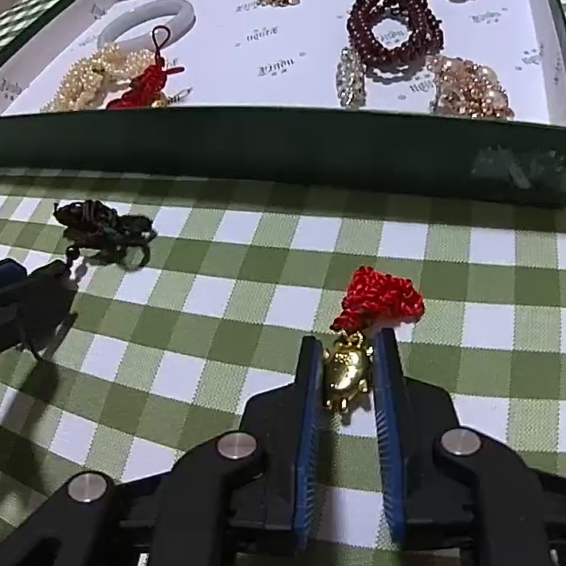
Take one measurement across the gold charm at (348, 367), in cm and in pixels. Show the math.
Physical span ≈ 2.1 cm
Opposite edges: (348, 333), (348, 408)
Span in pixels = 408 − 333 = 75 px
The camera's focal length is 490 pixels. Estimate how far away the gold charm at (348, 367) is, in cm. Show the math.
Distance from the camera = focal length × physical span ÷ span in pixels = 490 × 2.1 ÷ 75 = 13.7 cm
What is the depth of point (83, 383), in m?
0.14
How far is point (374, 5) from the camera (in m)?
0.25
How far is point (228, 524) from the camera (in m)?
0.06
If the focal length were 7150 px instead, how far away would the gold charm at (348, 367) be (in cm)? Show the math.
Distance from the camera = focal length × physical span ÷ span in pixels = 7150 × 2.1 ÷ 75 = 200.2 cm
